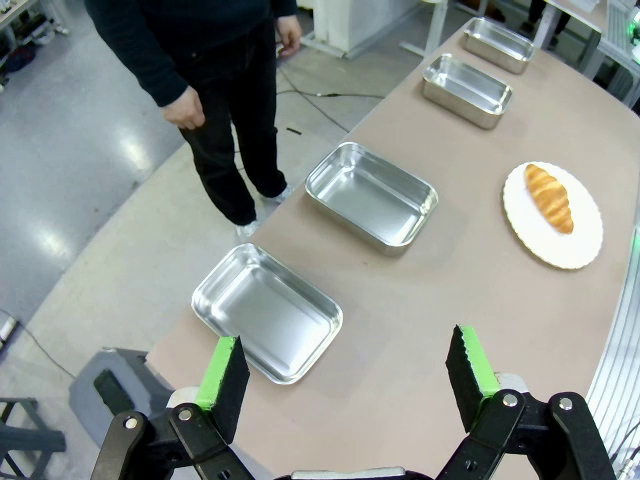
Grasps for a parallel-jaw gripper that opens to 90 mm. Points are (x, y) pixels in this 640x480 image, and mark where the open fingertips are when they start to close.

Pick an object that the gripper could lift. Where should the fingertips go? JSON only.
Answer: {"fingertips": [[268, 287], [295, 259]]}

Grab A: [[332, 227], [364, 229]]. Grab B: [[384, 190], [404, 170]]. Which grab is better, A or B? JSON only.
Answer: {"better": "B", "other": "slips"}

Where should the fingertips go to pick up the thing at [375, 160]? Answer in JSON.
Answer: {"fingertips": [[340, 240], [356, 216]]}

